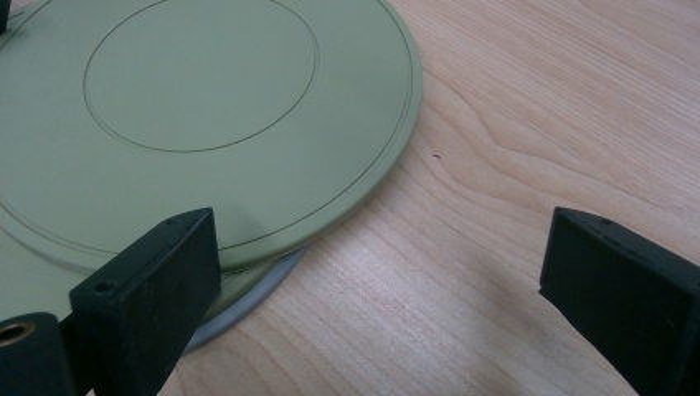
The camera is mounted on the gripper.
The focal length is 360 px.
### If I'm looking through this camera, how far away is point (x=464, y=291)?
I'd say 4.4 in.

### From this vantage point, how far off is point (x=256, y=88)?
It's 4.6 in away.

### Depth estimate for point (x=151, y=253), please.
Maybe 2.5 in.

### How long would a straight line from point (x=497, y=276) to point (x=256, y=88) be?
roughly 3.9 in

